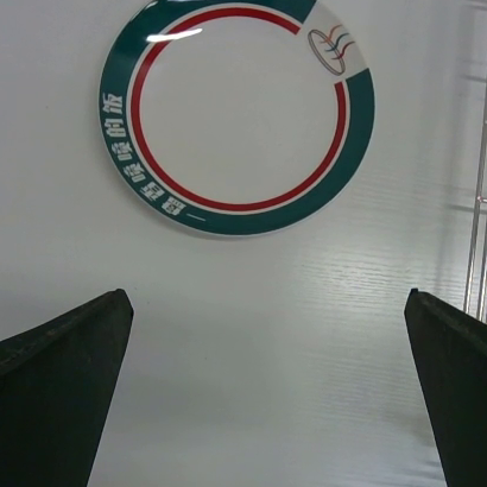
Query: 90 mm: is the plate wider than that?
Result: yes
Query: Find the distance between the plate and the camera. Answer in a sentence.
Result: The depth is 350 mm.
